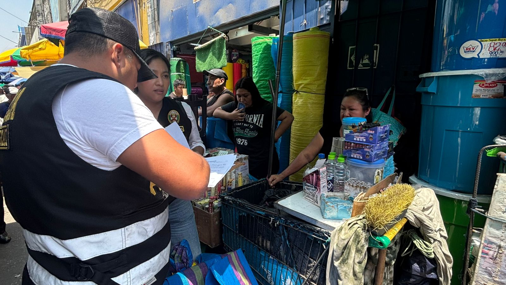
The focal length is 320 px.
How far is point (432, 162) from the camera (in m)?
1.592
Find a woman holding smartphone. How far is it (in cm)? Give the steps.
Position in the image: (254, 127)
Edges: (241, 79), (267, 176)
Size in the image = sqrt((267 - 241)^2 + (176 - 79)^2) = 100 px
Physical size ≈ 75.7 cm
Distance from the camera = focal length * physical size / size in the image = 320 * 75.7 / 100 = 242.2 cm
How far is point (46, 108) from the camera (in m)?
0.783
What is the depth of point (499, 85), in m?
1.383
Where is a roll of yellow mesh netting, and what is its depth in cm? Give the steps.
Position in the image: (308, 89)
Edges: (297, 180), (316, 28)
Size in the image = sqrt((316 - 297)^2 + (180 - 28)^2) = 153 px
Physical size ≈ 118.3 cm
Distance from the camera = focal length * physical size / size in the image = 320 * 118.3 / 153 = 247.4 cm
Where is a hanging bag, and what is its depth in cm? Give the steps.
Position in the image: (389, 118)
Edges: (383, 98), (396, 145)
Size in the image = sqrt((396 - 383)^2 + (145 - 98)^2) = 49 px
Physical size ≈ 30.5 cm
Distance from the camera = focal length * physical size / size in the image = 320 * 30.5 / 49 = 199.2 cm
